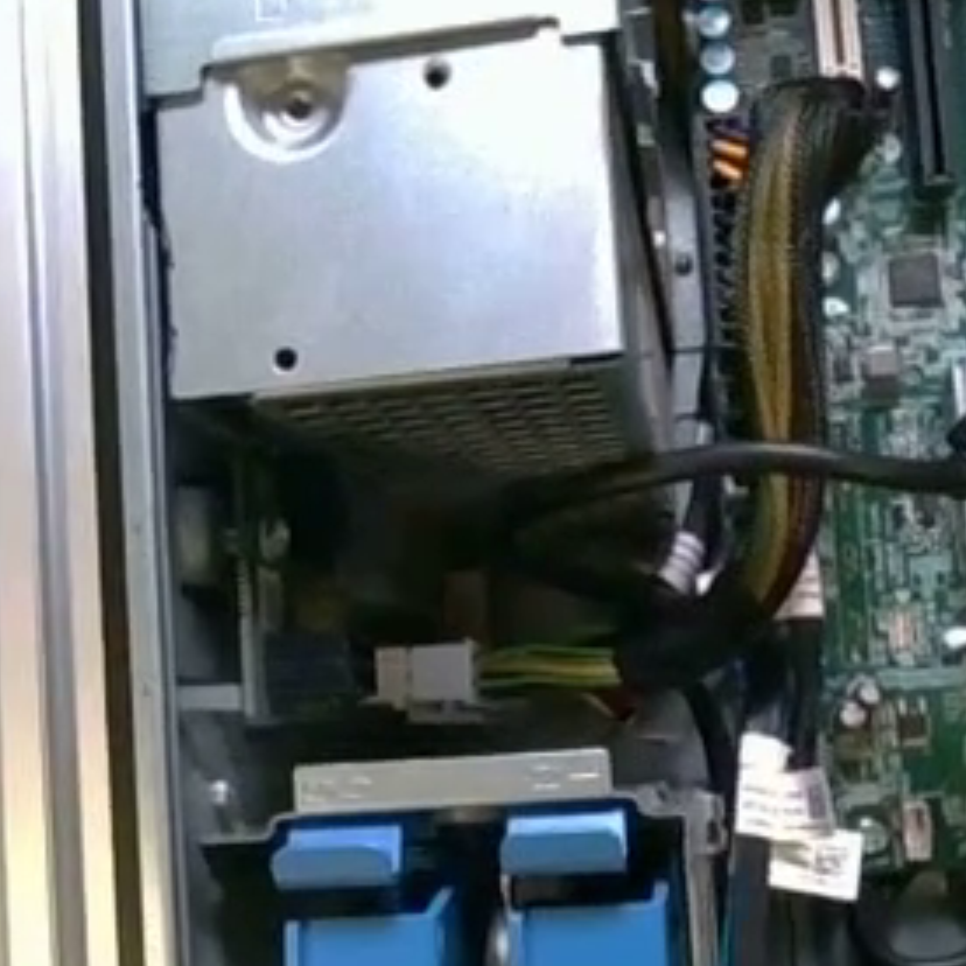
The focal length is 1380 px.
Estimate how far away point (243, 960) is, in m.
0.199
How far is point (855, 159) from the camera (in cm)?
26.3
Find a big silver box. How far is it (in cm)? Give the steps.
Position in the image: (386, 96)
Edges: (157, 149), (628, 114)
Span in pixels = sqrt((628 - 157)^2 + (149 - 114)^2) = 472 px
Actual span: about 6.5 cm
Depth = focal length * actual span / span in pixels = 1380 * 6.5 / 472 = 19.0 cm
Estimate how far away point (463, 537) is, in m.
0.302
